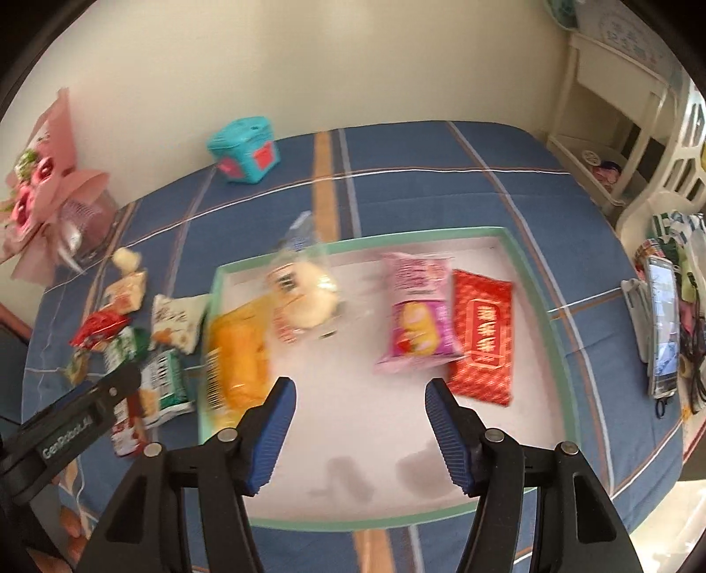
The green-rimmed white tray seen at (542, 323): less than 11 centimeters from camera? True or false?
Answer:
False
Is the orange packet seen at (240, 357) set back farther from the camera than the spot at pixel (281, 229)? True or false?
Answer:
False
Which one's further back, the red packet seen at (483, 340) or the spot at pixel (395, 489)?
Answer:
The red packet seen at (483, 340) lies farther out.
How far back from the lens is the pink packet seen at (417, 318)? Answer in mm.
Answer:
I'd say 191 millimeters.
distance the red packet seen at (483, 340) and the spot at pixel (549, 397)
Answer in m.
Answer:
Roughly 0.084 meters.
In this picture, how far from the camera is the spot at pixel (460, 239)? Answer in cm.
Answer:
The spot at pixel (460, 239) sits about 24.9 centimeters away.
